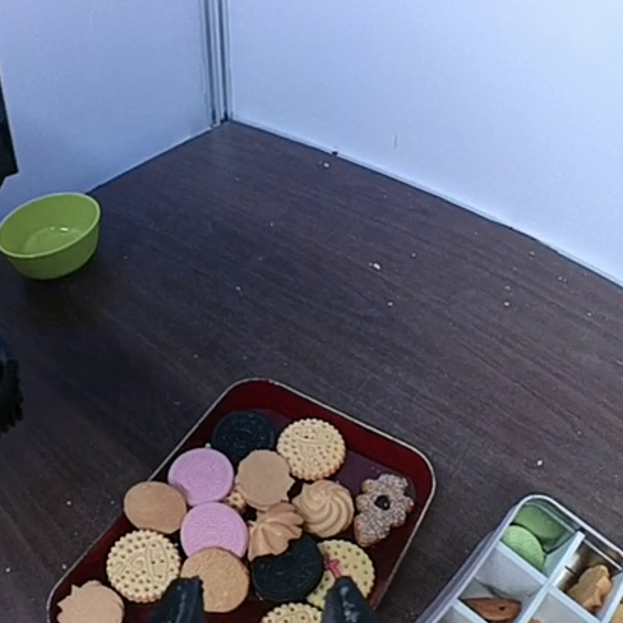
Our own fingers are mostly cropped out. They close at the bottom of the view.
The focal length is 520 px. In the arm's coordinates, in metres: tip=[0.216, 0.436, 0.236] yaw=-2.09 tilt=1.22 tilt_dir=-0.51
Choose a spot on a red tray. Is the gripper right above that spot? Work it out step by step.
Red tray: pixel (376, 455)
Spot straight below the gripper: below the picture
Error right in the picture: about 0.076 m
Error up in the picture: about 0.160 m
Picture right, in the arm's axes = (cos(yaw), sin(yaw)) = (cos(-2.09), sin(-2.09)) = (-0.496, -0.868)
Picture up, in the arm's axes = (-sin(yaw), cos(yaw)) = (0.868, -0.496)
Move = error right * picture right + error up * picture up = 0.076 * (-0.496, -0.868) + 0.160 * (0.868, -0.496) = (0.101, -0.145) m
Target = tip + move = (0.216, 0.436) + (0.101, -0.145) = (0.317, 0.291) m
Length of the move = sqrt(0.101^2 + (-0.145)^2) = 0.177 m
Lined up (within 0.02 m)? 0.177 >= 0.02, so no
